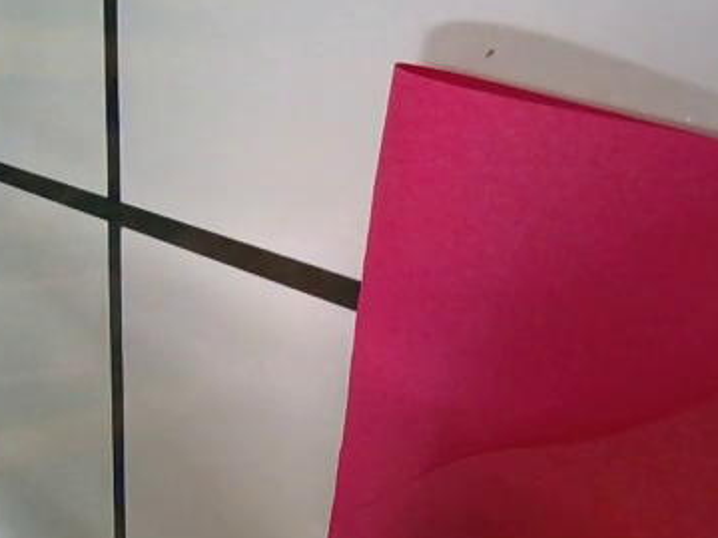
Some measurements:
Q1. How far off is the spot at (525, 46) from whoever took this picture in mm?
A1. ~77 millimeters

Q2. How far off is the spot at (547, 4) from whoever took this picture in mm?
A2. ~75 millimeters

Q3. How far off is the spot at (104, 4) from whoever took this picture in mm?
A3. ~128 millimeters

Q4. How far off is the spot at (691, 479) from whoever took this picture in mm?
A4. ~69 millimeters

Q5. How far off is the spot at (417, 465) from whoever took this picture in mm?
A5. ~93 millimeters

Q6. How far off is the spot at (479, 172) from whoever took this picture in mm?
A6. ~81 millimeters

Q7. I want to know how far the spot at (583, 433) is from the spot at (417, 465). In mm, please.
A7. ~23 millimeters

